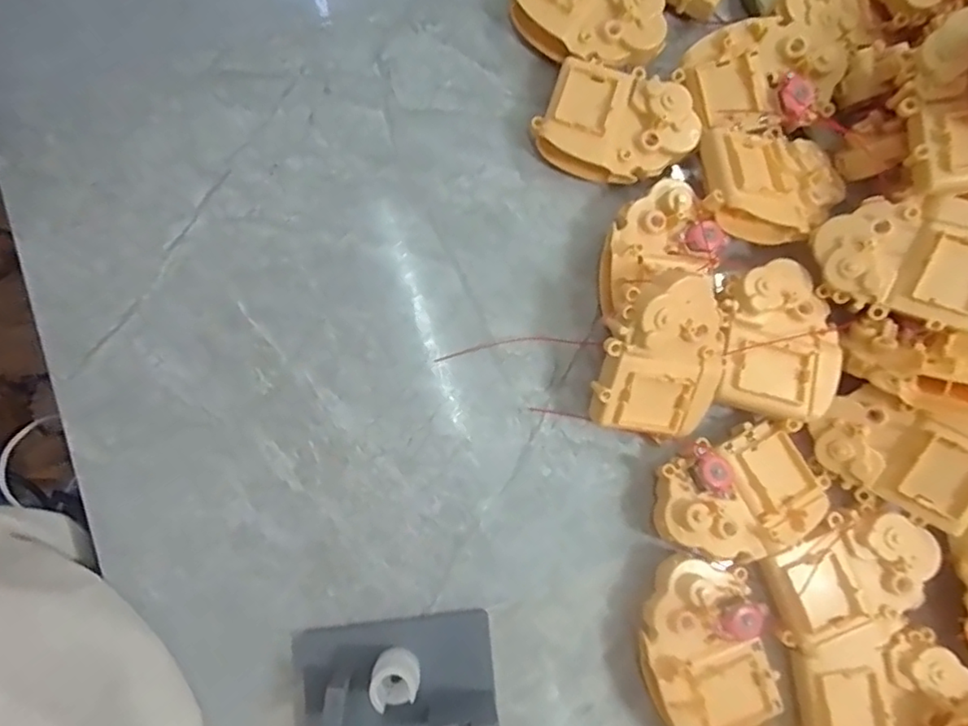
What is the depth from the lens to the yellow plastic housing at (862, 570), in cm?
35.0
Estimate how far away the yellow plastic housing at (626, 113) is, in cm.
38.8
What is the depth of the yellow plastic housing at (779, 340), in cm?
36.5
